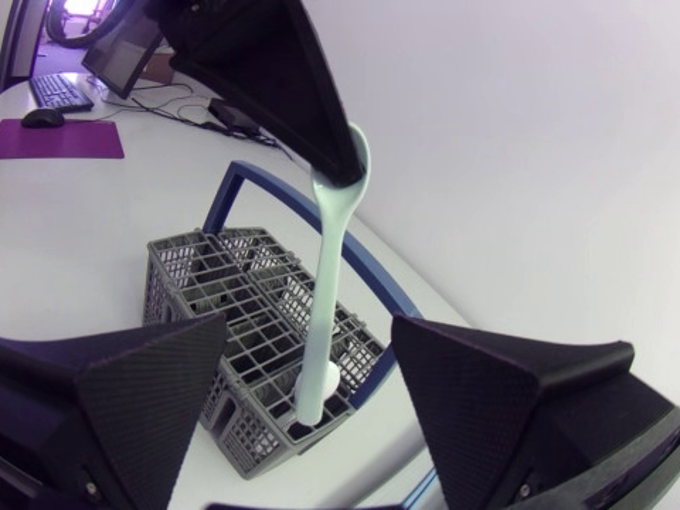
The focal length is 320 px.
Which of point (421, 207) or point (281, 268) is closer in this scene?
point (281, 268)

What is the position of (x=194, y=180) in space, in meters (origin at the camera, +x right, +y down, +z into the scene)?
(-0.311, -0.159, 0.631)

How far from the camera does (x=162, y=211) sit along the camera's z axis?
0.493m

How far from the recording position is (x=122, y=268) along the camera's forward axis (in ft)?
1.171

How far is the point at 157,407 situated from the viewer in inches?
2.37

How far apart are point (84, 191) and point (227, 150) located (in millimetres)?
485

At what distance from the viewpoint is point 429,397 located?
84 millimetres

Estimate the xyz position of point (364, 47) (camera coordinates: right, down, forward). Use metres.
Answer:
(0.084, -0.600, 0.797)

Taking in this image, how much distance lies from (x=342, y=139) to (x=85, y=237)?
43.6cm

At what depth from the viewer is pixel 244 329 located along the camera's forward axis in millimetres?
245

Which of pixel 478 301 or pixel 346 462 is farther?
pixel 478 301

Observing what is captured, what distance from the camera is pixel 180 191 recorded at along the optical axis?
56.9 cm

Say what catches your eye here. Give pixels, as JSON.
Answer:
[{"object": "pale utensil", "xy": [329, 284]}]

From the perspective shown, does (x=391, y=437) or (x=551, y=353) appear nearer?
(x=551, y=353)

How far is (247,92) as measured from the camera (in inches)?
3.95

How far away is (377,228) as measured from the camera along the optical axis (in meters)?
0.843

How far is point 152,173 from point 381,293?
0.587 meters

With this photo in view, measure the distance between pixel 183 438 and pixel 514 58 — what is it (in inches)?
31.83
